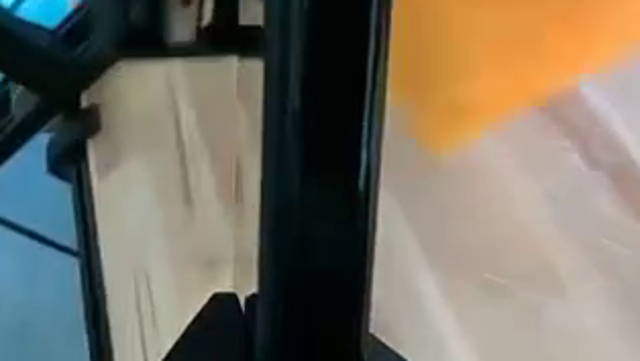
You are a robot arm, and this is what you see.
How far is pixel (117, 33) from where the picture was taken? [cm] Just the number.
20.8
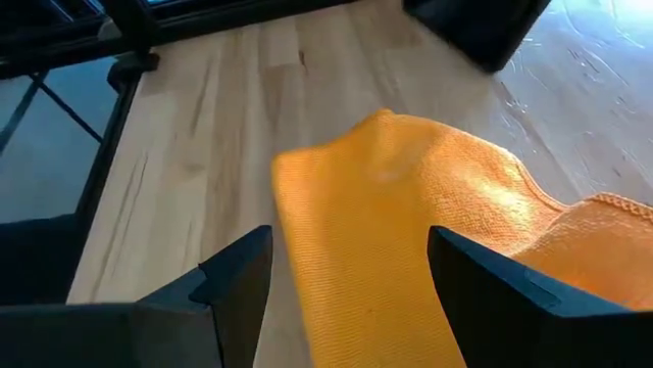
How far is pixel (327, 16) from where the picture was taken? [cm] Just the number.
39.8
